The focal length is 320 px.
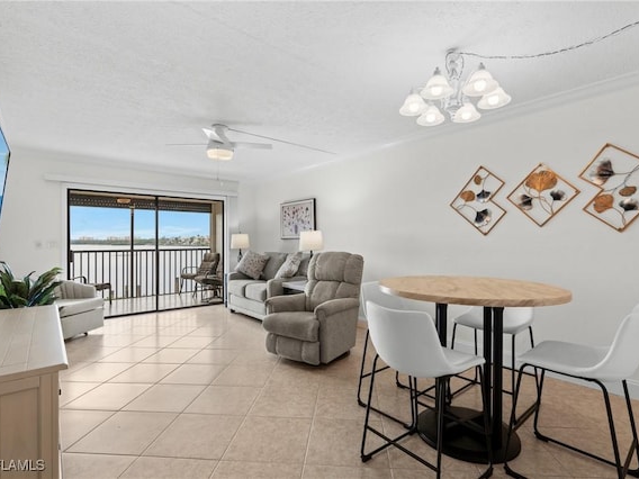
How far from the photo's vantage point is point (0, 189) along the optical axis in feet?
6.32

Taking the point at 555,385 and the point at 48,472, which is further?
the point at 555,385

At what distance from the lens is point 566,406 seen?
223 cm

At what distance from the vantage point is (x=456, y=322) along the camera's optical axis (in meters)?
2.38

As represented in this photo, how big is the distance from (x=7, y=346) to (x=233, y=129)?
269cm

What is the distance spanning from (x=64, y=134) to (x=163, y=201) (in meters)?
2.89

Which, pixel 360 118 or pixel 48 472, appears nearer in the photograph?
pixel 48 472

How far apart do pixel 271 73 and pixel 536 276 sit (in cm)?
274

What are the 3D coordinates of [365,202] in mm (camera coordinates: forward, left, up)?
(4290, -620, 494)

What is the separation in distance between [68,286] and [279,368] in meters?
3.16

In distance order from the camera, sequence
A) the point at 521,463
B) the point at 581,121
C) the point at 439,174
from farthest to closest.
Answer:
the point at 439,174 → the point at 581,121 → the point at 521,463

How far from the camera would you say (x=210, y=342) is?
12.3 ft

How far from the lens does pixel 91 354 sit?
11.0ft

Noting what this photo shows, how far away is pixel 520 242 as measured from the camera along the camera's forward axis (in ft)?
9.35

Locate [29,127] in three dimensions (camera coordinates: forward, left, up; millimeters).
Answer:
(3375, 2998, 1160)

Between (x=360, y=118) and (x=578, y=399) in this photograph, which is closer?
(x=578, y=399)

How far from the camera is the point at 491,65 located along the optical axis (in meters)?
2.18

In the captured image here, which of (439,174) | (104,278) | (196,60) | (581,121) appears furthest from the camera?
(104,278)

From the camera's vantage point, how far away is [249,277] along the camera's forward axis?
211 inches

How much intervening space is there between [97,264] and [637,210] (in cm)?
791

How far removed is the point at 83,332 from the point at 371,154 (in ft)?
13.8

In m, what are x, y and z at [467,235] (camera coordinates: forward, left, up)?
(3.21, -1.51, 0.04)

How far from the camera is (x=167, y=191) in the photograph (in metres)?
5.32
